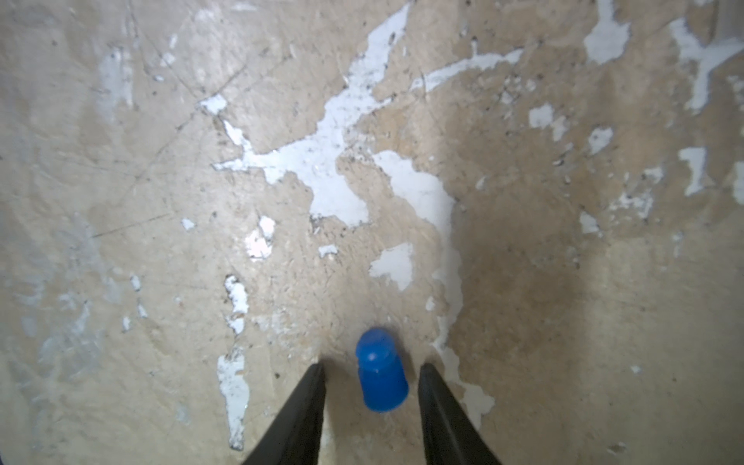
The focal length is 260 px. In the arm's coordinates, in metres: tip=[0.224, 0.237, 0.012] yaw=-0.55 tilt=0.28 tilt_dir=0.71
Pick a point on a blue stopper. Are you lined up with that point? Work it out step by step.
Blue stopper: at (383, 381)
Where the gripper would land: (372, 380)
Offset right in the image ≈ 0.004 m
Offset up in the image ≈ 0.006 m
Image right, in the arm's axes = (cos(yaw), sin(yaw)) = (cos(-0.55), sin(-0.55)) = (0.853, -0.523)
Image up, in the arm's axes = (-sin(yaw), cos(yaw)) = (0.523, 0.853)
Move = offset right × image right + offset up × image up = 0.004 × (0.853, -0.523) + 0.006 × (0.523, 0.853) = (0.007, 0.003) m
New position = tip + move = (0.224, 0.237) + (0.007, 0.003) = (0.231, 0.240) m
Distance to move = √(0.007² + 0.003²) = 0.008 m
Lined up (within 0.02 m)? 0.008 < 0.02, so yes
